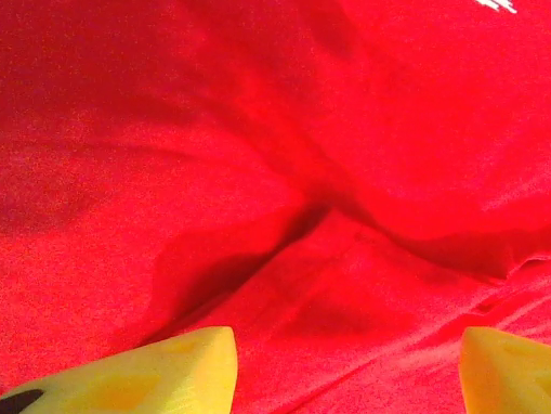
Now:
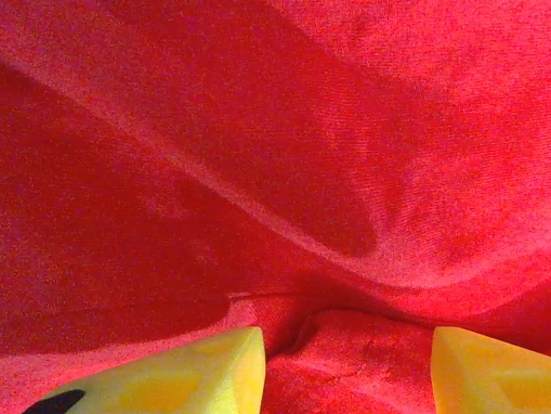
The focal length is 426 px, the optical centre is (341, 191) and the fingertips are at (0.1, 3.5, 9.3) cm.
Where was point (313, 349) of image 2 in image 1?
[321, 237]
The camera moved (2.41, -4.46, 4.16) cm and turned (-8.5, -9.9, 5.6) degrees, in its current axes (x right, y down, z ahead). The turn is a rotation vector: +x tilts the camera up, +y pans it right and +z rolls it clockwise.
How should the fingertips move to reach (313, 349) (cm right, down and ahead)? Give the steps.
Same point in image 1: (321, 237)
Lens distortion: small
Corrected for the turn = (321, 237) rotated by (8.5, 9.9, -5.6) degrees = (396, 172)
Disparity in y = 172 - 349 = -177 px
Pixels from centre = 172 - 191 = -19 px
Depth = (focal length * move down - pixels from centre * move ahead) / disparity = (426 * (-4.46) - (-19) * 4.16) / (-177) = (-1899.96 - (-79.04)) / (-177) = -1820.92 / (-177) = 10.3 cm
Right of the camera = (x - centre x) * depth / focal length = (313 - 341) * 10.3 / 426 = -0.7 cm
Down from the camera = (y - centre y) * depth / focal length = (349 - 191) * 10.3 / 426 = 3.8 cm
Offset = (right, down, depth) - fingertips = (-0.7, 3.8, 10.3) - (0.1, 3.5, 9.3) = (-0.8, 0.3, 1.0) cm
Is that point where the fingertips would close? maybe
